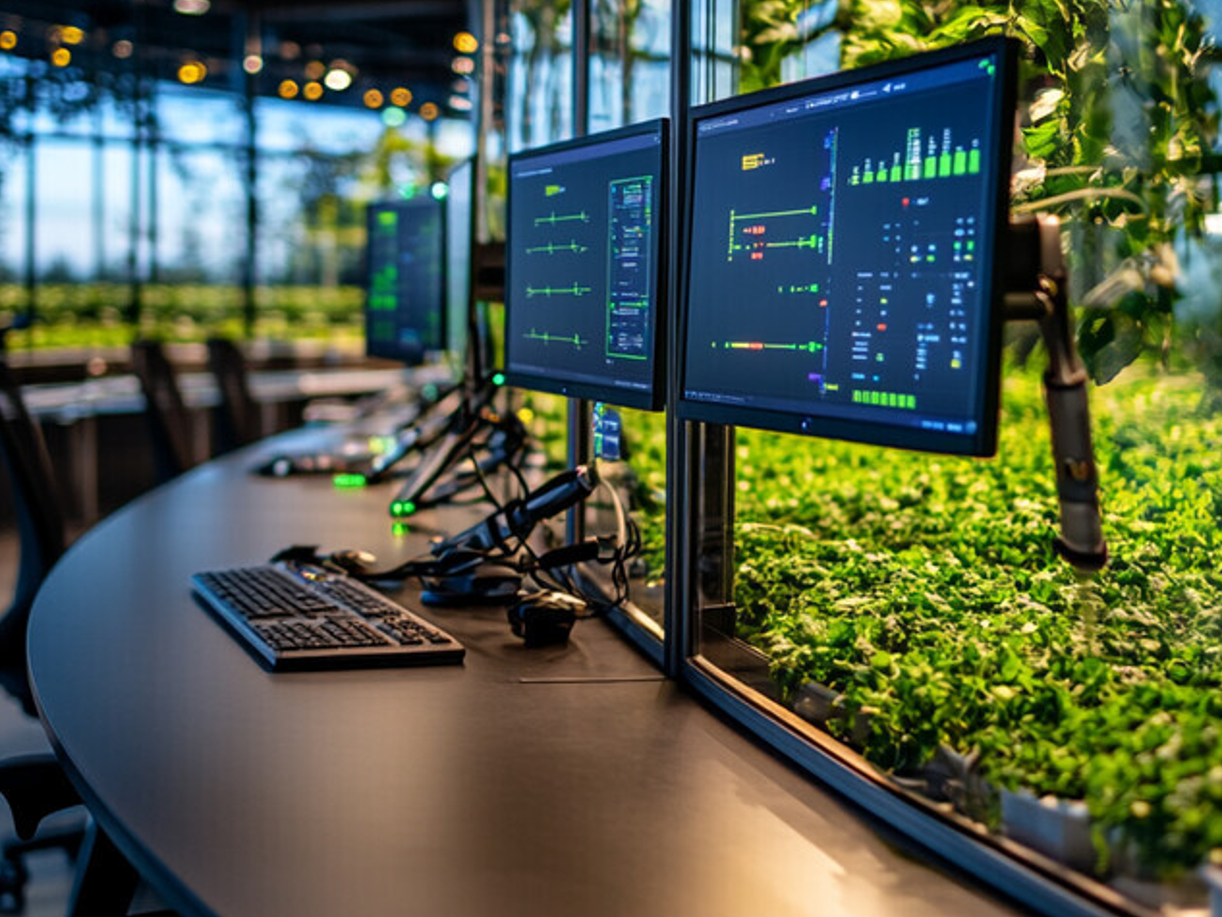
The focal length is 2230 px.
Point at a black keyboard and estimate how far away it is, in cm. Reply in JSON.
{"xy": [319, 618], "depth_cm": 261.4}
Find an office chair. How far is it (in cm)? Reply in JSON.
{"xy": [14, 678], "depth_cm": 337.9}
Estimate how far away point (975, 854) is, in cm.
180.8
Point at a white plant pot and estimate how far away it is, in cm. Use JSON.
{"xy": [1051, 827], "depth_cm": 174.9}
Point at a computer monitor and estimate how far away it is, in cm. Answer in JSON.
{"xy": [854, 251], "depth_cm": 197.7}
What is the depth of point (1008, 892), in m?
1.775
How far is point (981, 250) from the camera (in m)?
1.808
